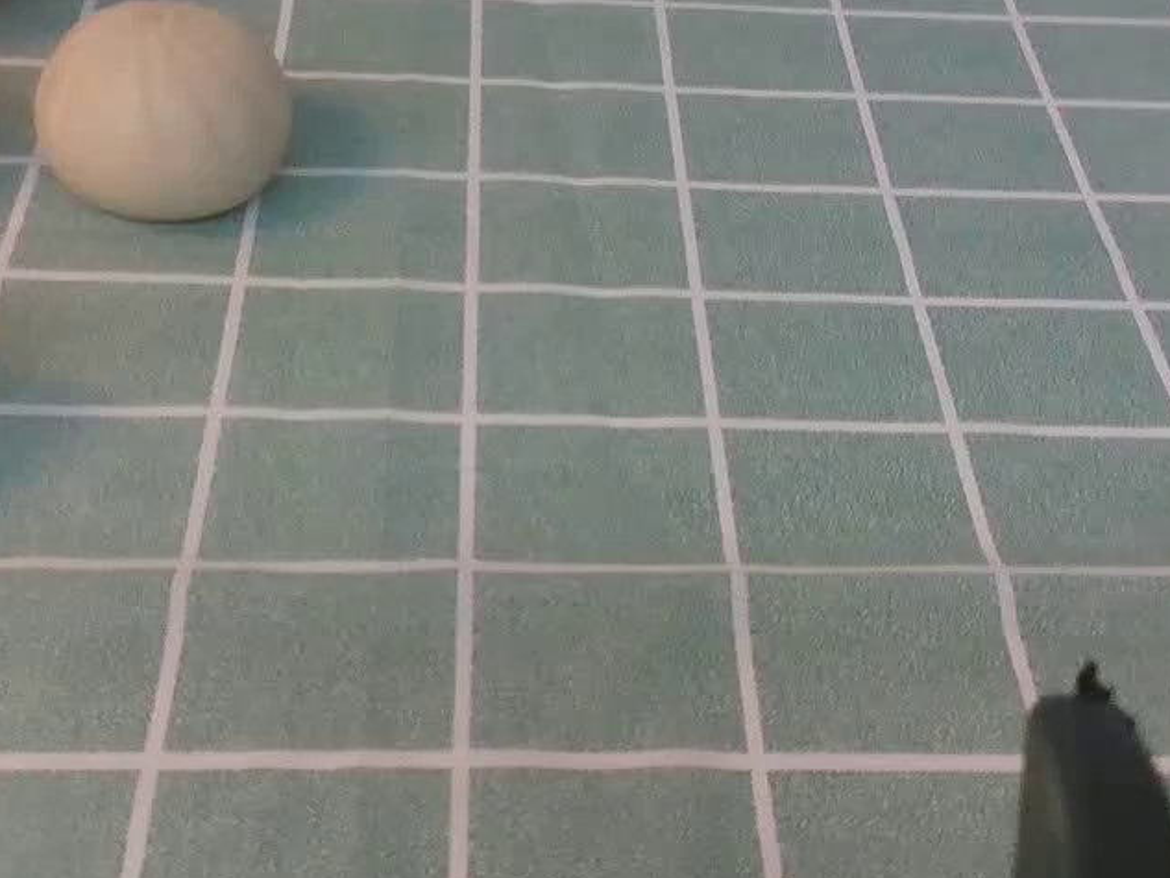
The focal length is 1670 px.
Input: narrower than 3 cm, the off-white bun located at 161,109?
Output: no
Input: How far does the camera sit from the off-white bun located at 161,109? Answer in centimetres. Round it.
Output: 34 cm
